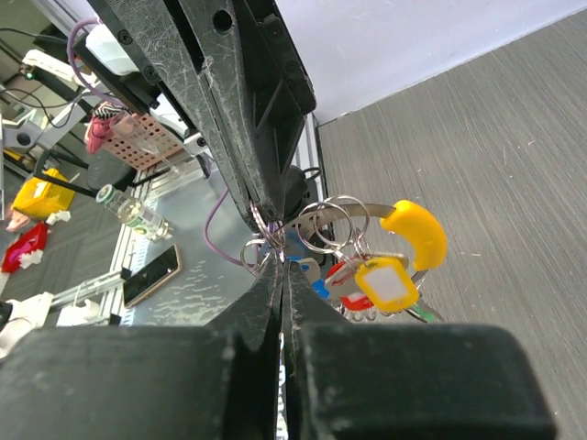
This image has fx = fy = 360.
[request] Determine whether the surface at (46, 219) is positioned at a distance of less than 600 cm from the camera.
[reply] Yes.
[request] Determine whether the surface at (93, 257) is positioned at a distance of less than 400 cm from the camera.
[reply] Yes.
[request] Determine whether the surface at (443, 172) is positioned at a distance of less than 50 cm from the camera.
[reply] No.
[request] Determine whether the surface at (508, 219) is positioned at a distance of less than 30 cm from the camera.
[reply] No.
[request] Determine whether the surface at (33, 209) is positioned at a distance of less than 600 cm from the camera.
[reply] Yes.
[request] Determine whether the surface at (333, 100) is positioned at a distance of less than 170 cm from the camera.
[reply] Yes.
